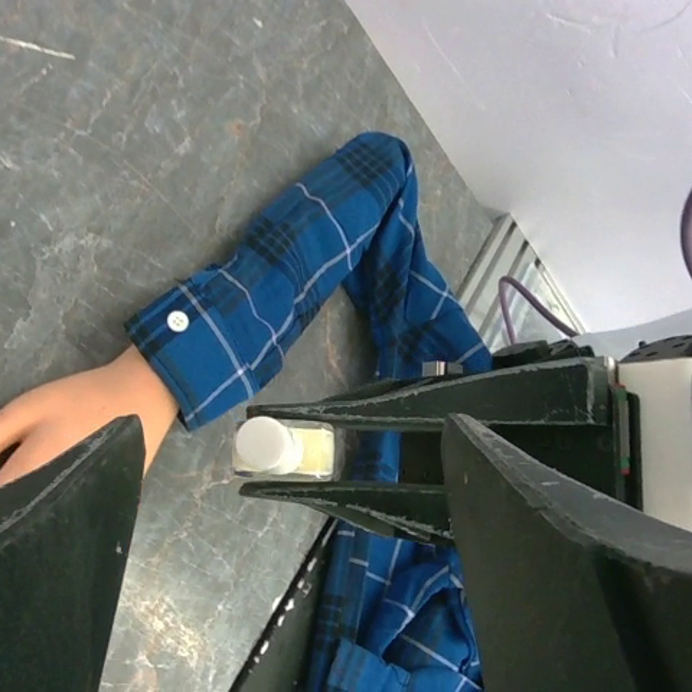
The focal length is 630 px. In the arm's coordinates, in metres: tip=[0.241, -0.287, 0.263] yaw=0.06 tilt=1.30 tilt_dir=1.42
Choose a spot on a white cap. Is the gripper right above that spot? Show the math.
White cap: at (267, 446)
Going straight down, the gripper lands at: (14, 508)
Offset right in the picture ~ 0.014 m
Offset up in the picture ~ 0.001 m
Picture right, in the arm's axes = (cos(yaw), sin(yaw)) = (cos(0.06), sin(0.06)) = (0.998, 0.060)
Picture up, in the arm's axes = (-sin(yaw), cos(yaw)) = (-0.060, 0.998)
Move = offset right * picture right + offset up * picture up = 0.014 * (0.998, 0.060) + 0.001 * (-0.060, 0.998) = (0.014, 0.002) m
Goal = tip + move = (0.241, -0.287) + (0.014, 0.002) = (0.255, -0.285) m
Length of the move = sqrt(0.014**2 + 0.002**2) = 0.014 m
Lined up (within 0.02 m)? 0.014 < 0.02, so yes
